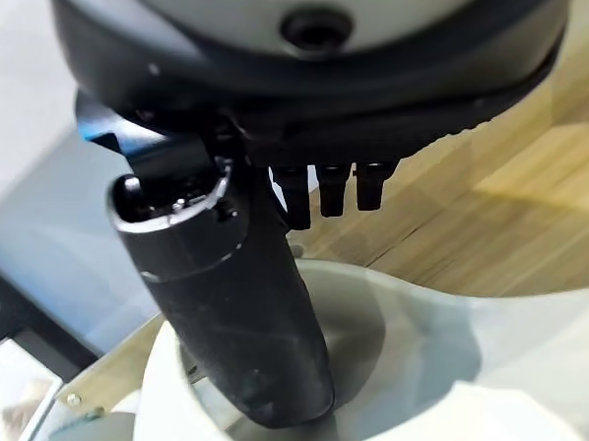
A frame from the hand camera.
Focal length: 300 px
Operator: Am I right that pixel (175, 93) is closer to the camera than pixel (582, 206), or not?
Robot: Yes.
Operator: From the camera, how far is pixel (586, 50), in mm?
Robot: Roughly 210mm.
Operator: Give me the depth of pixel (54, 42). In mm, please.
Robot: Roughly 245mm.
